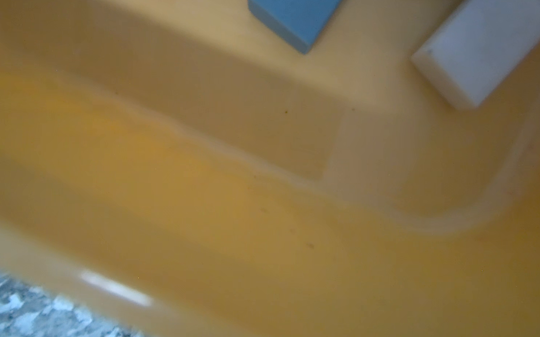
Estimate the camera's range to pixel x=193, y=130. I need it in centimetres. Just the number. 8.4
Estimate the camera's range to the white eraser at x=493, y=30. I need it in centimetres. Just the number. 7.5
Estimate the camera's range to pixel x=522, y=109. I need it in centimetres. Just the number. 8.6
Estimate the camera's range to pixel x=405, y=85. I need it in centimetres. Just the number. 8.4
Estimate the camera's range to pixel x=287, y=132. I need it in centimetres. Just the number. 8.5
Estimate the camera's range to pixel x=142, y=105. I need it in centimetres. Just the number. 8.3
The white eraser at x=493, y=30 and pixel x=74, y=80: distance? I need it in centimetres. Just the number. 13.4
